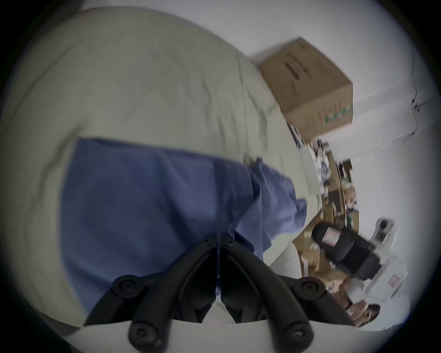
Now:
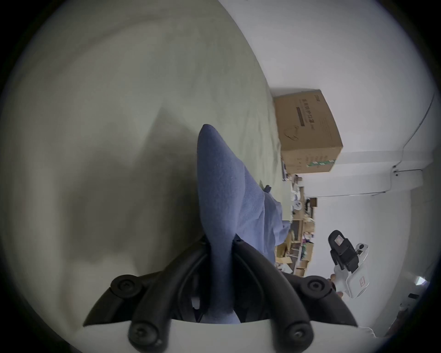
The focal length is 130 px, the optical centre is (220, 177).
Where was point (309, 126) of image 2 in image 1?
[304, 76]
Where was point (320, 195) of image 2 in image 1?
[353, 156]
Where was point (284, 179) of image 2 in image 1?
[300, 147]
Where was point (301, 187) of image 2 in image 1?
[328, 152]
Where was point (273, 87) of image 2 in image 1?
[252, 55]
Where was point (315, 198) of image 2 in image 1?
[348, 160]
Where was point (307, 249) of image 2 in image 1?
[353, 219]
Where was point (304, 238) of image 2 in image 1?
[347, 208]
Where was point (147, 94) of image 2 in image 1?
out of view
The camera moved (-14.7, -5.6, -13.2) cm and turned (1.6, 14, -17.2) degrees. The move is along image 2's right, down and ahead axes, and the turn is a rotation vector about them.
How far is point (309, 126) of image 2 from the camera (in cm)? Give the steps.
In image 1: (304, 76)
Lens distortion: too large to triangulate
Depth by eye ≈ 81.0 cm
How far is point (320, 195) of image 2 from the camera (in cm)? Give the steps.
In image 1: (353, 156)
Lens distortion: too large to triangulate
Depth by eye ≈ 253.0 cm
